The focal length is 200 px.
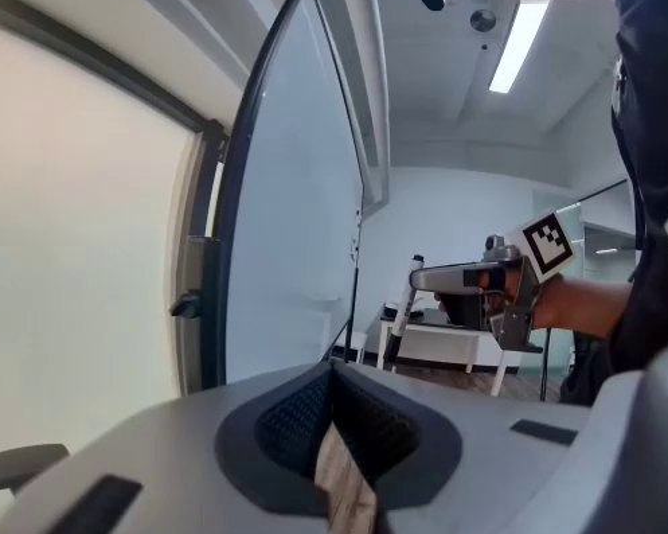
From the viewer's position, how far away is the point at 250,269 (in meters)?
0.22

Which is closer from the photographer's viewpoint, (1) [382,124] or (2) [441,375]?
(1) [382,124]

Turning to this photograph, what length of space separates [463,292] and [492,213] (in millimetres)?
2639

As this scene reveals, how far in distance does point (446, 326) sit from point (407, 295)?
5.450ft

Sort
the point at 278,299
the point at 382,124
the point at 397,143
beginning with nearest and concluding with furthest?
the point at 278,299
the point at 382,124
the point at 397,143

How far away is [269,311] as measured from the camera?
0.906ft

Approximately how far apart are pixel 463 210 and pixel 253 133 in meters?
2.61

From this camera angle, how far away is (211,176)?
83.7 cm

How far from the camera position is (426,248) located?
7.416ft

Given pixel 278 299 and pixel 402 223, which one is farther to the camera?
pixel 402 223

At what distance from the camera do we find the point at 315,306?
0.50 meters

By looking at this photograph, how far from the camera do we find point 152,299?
0.69 meters

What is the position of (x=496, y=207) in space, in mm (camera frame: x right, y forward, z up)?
(1970, 2047, 706)

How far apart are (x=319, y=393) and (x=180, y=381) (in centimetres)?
114.2

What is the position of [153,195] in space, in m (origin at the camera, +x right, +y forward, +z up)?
(-0.759, 0.657, 0.302)

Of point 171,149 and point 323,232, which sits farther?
point 171,149

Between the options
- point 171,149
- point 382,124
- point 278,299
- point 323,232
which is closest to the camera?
point 278,299

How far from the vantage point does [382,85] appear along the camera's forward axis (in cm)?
76.5

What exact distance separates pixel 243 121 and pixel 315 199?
10.00 inches

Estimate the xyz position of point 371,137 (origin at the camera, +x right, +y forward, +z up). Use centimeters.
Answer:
(53.1, 251.0, 178.1)

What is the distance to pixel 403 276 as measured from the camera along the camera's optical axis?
7.587 feet

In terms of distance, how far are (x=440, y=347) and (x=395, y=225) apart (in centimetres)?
158.2

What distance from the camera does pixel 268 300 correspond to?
0.27 meters
